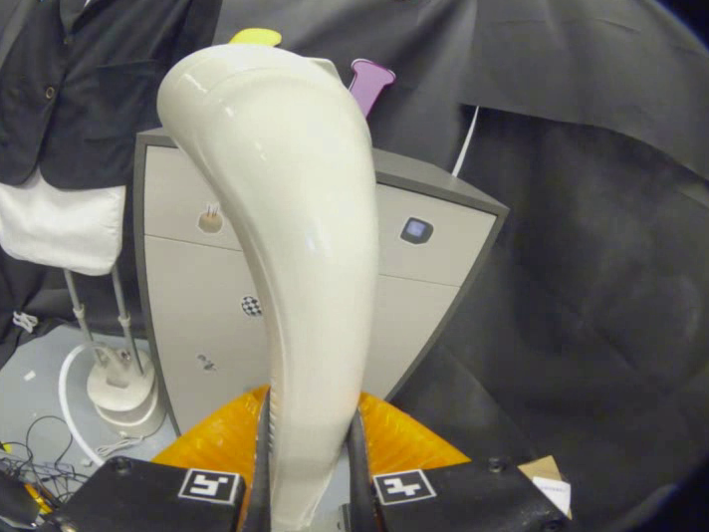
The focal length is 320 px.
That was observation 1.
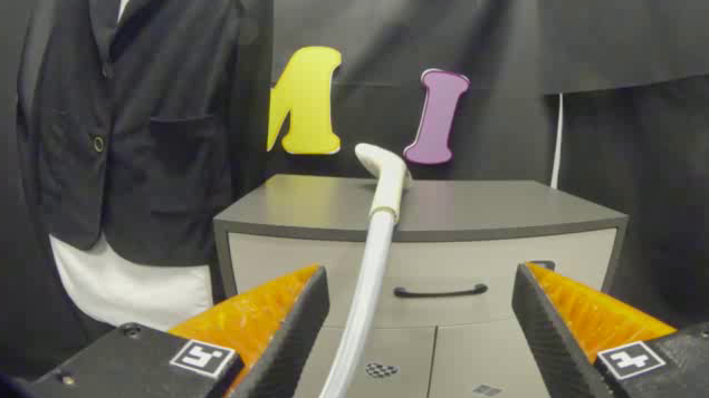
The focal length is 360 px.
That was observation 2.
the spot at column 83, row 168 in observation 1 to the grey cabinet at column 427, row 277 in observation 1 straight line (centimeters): 58.0
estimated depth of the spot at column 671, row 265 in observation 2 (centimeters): 54.2
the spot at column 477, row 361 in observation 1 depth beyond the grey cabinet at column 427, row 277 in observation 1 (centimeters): 42.4
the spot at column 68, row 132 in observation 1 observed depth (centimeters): 30.8
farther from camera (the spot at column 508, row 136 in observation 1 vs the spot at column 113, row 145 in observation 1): spot at column 508, row 136 in observation 1
